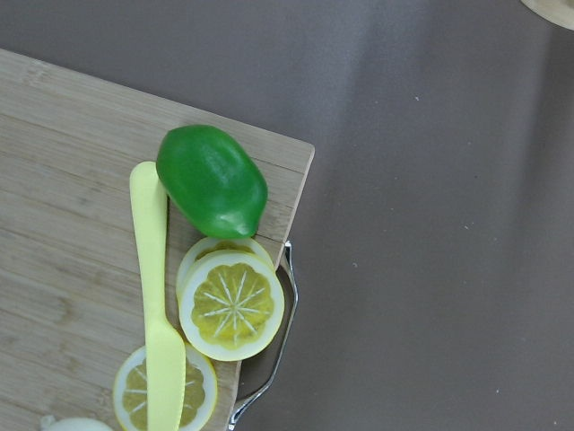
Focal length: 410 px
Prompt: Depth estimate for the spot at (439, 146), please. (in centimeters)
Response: 27.7 centimeters

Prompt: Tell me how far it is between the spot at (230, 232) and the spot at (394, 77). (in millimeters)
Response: 159 millimeters

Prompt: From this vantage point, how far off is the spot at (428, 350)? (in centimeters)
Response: 25.9 centimeters

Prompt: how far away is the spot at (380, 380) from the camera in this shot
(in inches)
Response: 10.1 inches

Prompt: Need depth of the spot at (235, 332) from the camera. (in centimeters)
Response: 22.9 centimeters

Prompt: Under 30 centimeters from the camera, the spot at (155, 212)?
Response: yes

